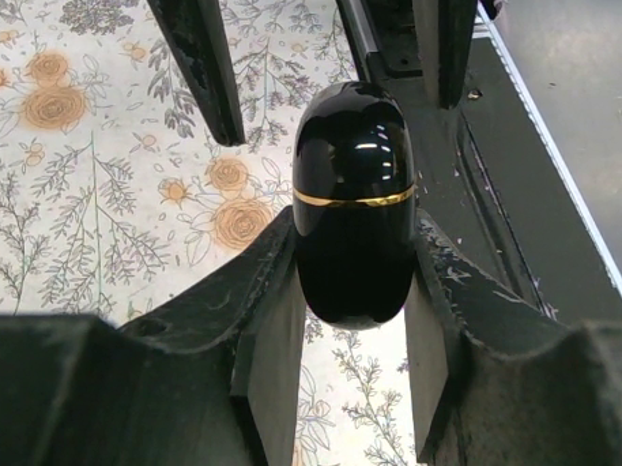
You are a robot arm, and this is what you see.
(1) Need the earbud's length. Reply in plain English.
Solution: About 4.5 cm.
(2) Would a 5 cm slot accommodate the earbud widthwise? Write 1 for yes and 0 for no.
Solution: 1
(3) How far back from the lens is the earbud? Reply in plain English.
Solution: Roughly 9.8 cm.
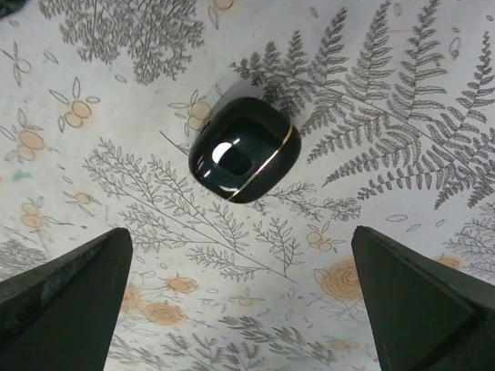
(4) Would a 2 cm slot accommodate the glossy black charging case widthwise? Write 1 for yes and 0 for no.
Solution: 0
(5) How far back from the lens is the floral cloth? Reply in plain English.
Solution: Roughly 17.8 cm.
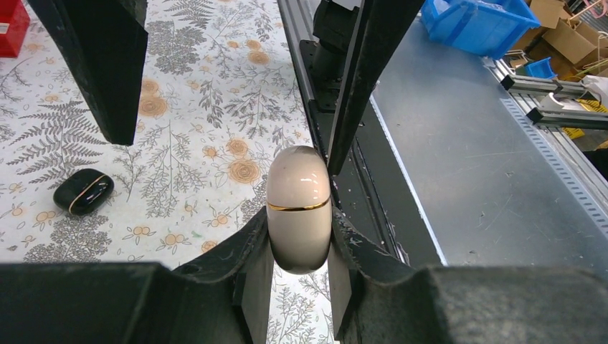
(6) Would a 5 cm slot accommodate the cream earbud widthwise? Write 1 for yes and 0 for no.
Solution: 1
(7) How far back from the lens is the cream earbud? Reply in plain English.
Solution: Roughly 9.9 cm.
